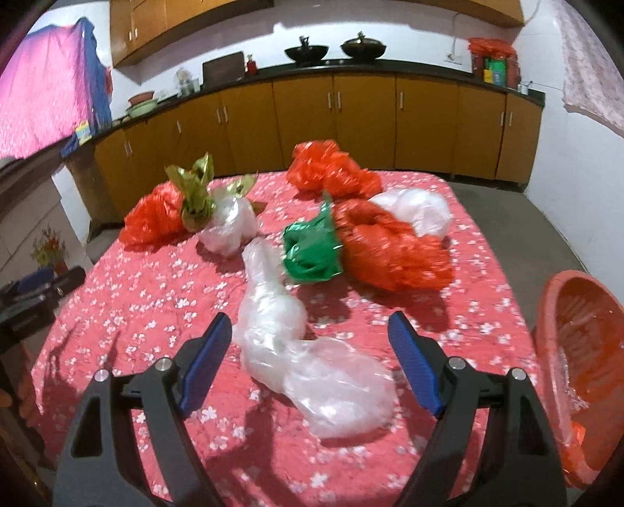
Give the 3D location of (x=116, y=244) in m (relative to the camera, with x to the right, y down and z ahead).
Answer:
(-0.328, -0.017, 0.305)

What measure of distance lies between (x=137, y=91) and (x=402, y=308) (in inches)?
120.96

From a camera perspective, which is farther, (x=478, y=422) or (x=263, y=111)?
(x=263, y=111)

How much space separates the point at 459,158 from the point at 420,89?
53.3cm

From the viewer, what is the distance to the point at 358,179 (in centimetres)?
29.6

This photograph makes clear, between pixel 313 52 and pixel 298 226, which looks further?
pixel 313 52

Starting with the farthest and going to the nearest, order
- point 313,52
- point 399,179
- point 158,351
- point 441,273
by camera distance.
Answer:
point 313,52, point 399,179, point 158,351, point 441,273

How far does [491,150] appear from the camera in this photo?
46.56 inches

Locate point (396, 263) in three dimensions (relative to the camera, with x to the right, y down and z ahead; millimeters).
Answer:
(58, 6, 153)

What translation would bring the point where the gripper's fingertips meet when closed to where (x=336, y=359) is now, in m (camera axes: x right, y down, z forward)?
(0.012, 0.018, -0.013)

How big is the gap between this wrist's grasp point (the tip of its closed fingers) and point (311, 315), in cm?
5.2

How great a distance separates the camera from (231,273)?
226mm

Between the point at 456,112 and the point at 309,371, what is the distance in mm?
1647

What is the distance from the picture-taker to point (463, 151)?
125.5 cm

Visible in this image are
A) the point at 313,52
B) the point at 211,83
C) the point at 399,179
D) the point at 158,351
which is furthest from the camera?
the point at 211,83

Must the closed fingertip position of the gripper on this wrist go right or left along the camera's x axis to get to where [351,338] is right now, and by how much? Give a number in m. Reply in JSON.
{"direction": "right", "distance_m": 0.028}

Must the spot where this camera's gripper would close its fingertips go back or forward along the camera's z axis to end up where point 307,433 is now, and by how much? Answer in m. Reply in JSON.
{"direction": "back", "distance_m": 0.018}

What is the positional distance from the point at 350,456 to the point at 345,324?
9.6cm

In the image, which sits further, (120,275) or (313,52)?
(313,52)

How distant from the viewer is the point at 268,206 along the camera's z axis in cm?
32.2

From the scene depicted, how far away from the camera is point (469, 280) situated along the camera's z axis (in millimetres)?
185

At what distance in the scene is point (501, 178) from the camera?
128.5 cm

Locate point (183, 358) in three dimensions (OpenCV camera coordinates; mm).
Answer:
(-45, 37, 71)

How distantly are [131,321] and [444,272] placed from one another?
0.28 m

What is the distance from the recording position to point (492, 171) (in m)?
1.28

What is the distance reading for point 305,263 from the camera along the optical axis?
170mm

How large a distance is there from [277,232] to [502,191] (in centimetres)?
184.8
